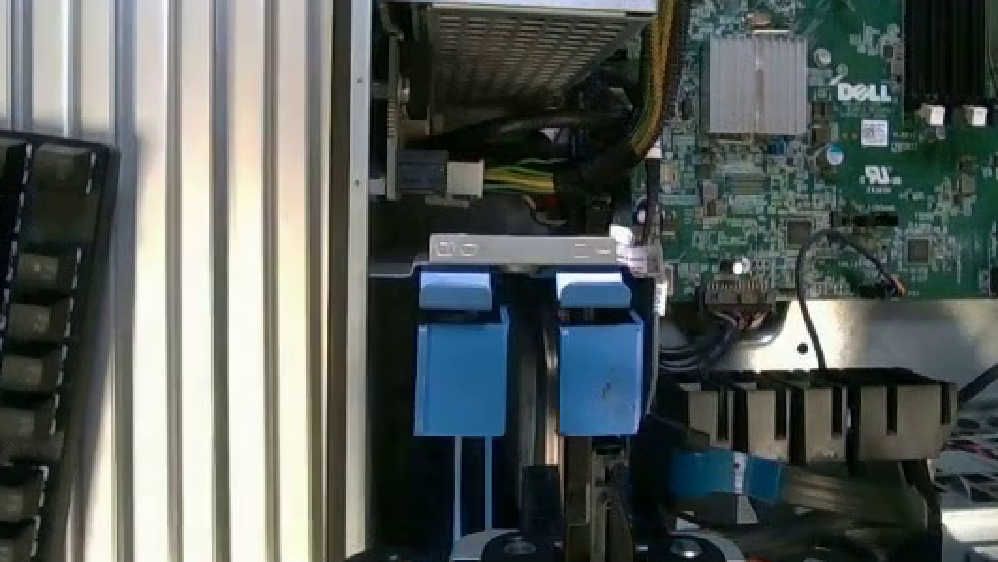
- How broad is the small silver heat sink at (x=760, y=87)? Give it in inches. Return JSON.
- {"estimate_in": 1.7}
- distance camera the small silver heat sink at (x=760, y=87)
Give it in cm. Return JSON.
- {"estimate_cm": 31.1}
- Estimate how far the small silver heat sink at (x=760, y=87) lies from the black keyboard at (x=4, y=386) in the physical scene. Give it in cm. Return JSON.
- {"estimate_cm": 31.4}
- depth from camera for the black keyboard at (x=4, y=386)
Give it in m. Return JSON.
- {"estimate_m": 0.268}
